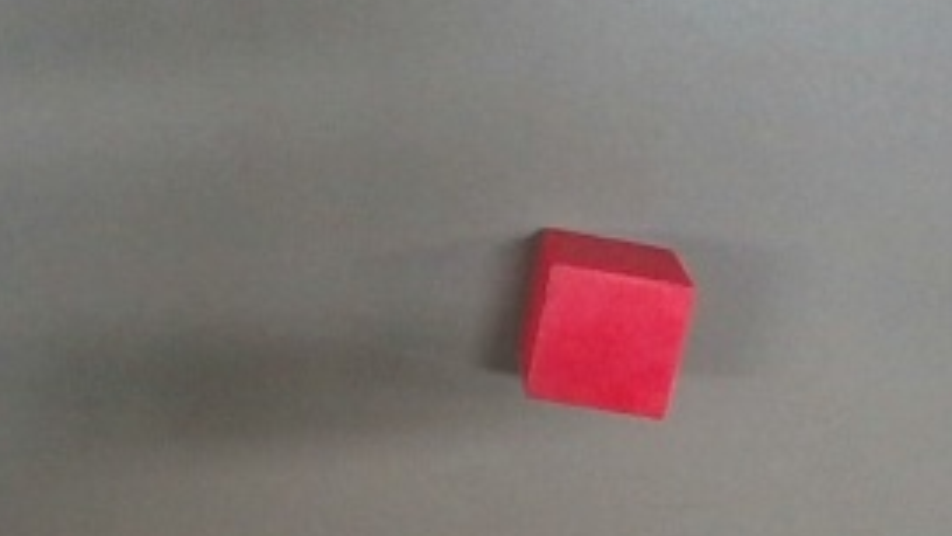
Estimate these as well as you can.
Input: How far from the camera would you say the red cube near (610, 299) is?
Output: ~32.5 centimeters
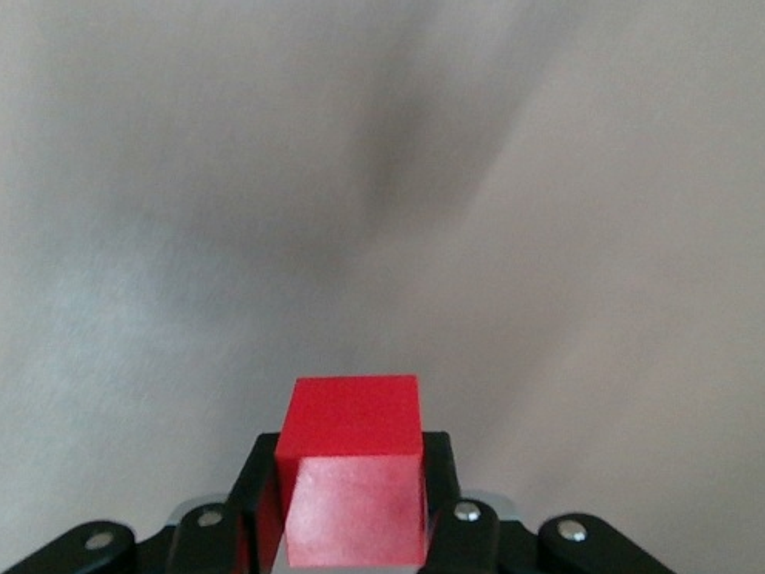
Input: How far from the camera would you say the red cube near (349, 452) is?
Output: ~14.0 centimeters
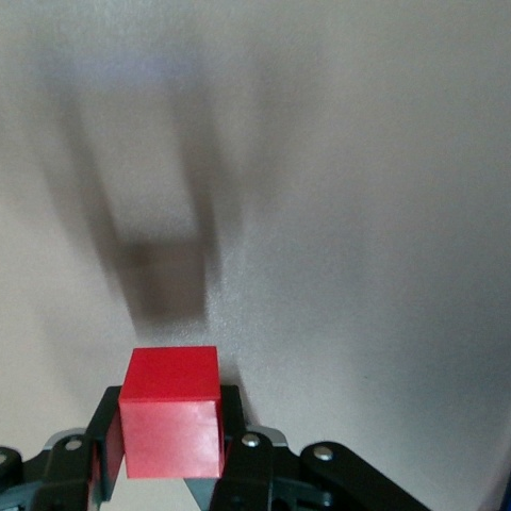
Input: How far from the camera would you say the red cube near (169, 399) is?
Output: ~13.9 centimeters
